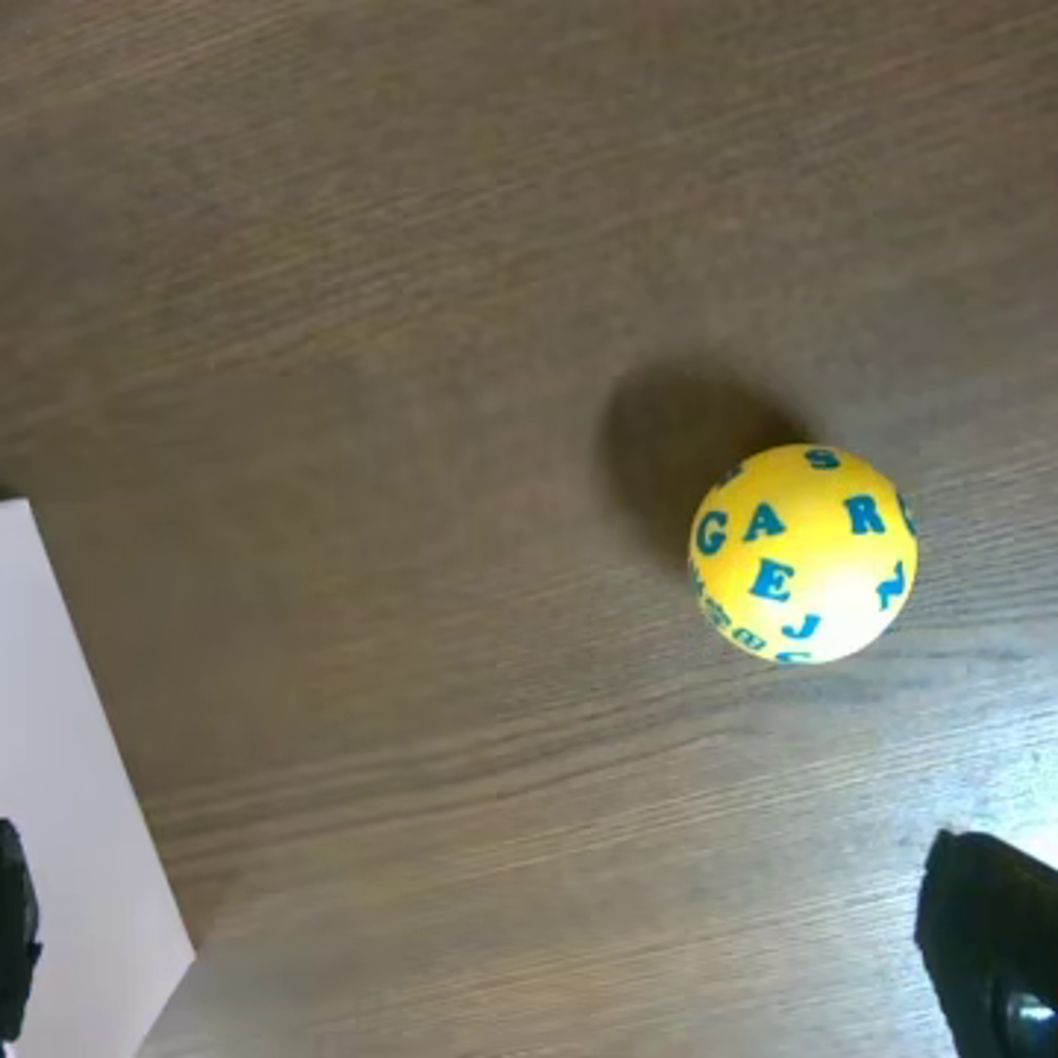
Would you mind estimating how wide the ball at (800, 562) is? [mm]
Roughly 62 mm.
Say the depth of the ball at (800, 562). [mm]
Estimated at 261 mm.
